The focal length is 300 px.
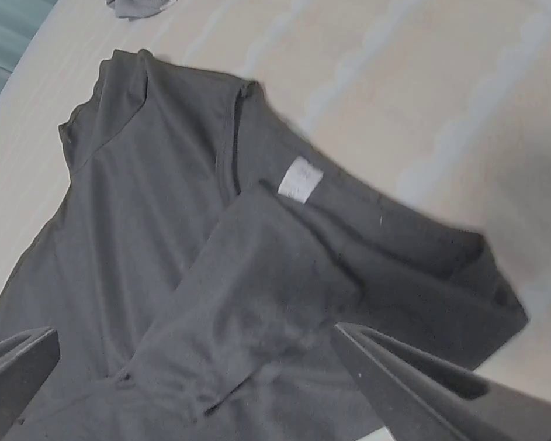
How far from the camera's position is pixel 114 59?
0.27 m

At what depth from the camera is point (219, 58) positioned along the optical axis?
9.25 inches

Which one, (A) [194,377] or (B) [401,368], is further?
(A) [194,377]

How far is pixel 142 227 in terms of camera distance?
227mm

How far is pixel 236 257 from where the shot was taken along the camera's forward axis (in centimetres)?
18.2

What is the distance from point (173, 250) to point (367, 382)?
162 millimetres

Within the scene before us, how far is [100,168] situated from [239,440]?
26.6 cm

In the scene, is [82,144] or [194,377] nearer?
[194,377]

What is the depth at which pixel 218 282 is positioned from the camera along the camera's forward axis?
0.18 meters

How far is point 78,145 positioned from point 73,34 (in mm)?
417

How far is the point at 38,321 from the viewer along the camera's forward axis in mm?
276

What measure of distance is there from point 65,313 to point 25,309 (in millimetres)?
122

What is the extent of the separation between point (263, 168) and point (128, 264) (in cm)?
13.5

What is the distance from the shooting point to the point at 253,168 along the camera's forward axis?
19.9 centimetres

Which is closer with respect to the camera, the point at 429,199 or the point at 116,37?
the point at 429,199

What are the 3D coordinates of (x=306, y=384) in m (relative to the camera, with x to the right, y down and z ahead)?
(0.018, 0.080, 0.145)

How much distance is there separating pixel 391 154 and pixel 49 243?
1.192 ft

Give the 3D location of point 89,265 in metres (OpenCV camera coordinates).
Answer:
(-0.170, 0.046, 0.246)

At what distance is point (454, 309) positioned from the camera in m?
0.13

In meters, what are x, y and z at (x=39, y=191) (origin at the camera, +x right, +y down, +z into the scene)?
(-0.358, -0.037, 0.368)

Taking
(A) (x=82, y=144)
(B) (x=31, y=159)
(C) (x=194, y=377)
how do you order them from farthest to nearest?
1. (B) (x=31, y=159)
2. (A) (x=82, y=144)
3. (C) (x=194, y=377)

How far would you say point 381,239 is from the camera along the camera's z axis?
0.15 meters

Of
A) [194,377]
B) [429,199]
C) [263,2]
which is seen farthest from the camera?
[263,2]
